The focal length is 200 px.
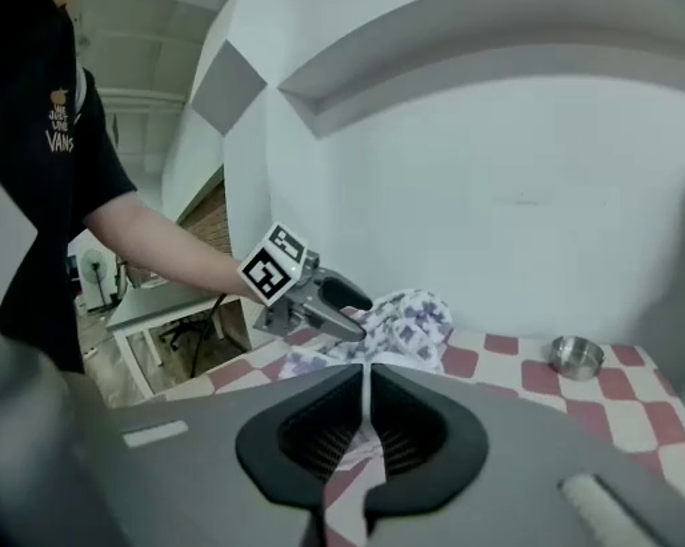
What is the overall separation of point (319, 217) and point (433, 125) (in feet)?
1.436

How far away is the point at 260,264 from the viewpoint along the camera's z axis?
259mm

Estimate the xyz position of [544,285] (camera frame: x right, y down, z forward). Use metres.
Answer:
(0.403, 0.029, 0.287)

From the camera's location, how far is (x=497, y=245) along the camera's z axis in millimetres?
340

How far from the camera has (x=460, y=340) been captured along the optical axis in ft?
1.142

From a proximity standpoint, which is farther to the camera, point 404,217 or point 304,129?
point 304,129

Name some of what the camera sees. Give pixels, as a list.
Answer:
- towel [404, 325]

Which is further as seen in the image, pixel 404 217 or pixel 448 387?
pixel 404 217

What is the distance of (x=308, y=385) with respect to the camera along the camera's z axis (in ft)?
0.274

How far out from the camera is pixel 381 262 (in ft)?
1.764

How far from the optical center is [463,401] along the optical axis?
0.195ft

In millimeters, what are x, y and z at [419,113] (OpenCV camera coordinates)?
(175, -387, 380)

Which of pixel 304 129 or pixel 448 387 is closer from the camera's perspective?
pixel 448 387

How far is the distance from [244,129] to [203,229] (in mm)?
1639

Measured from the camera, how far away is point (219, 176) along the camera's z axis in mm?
1102

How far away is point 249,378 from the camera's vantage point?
1.052 ft

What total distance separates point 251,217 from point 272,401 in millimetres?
667

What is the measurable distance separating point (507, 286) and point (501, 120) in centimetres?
35.7
